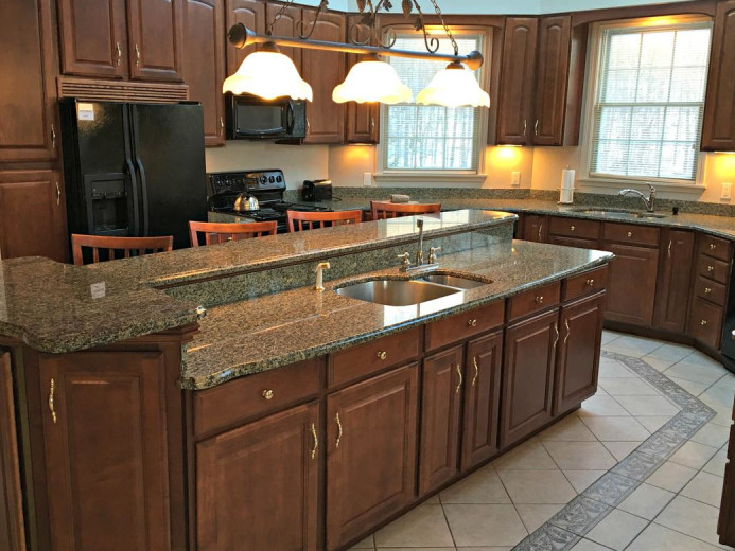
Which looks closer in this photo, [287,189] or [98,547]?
[98,547]

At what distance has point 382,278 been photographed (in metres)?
3.27

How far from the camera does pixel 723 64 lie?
511 cm

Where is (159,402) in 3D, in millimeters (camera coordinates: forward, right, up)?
(1858, -555, -338)

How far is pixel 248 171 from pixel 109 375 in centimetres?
415

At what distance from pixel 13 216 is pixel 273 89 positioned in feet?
7.29

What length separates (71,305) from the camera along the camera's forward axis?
1818 millimetres

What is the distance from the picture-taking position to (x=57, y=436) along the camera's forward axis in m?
1.79

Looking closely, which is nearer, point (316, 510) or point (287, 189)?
point (316, 510)

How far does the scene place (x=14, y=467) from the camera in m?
1.84

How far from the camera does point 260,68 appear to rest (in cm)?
244

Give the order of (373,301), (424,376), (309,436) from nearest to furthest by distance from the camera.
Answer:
(309,436) < (424,376) < (373,301)

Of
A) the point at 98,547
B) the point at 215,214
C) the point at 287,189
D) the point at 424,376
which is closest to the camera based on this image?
the point at 98,547

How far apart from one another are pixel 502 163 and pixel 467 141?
0.38 meters

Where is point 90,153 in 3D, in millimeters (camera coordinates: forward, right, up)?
(4031, -1607, 711)

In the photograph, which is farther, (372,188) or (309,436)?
(372,188)

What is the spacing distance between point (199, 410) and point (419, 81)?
499 centimetres

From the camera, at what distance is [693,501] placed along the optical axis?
10.0 feet

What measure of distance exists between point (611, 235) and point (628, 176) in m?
0.94

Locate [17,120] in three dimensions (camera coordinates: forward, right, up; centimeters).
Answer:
(386, -195, 87)

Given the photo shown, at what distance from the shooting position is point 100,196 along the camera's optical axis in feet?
13.5

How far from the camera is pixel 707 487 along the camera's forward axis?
3.16m

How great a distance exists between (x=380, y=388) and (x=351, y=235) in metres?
1.10
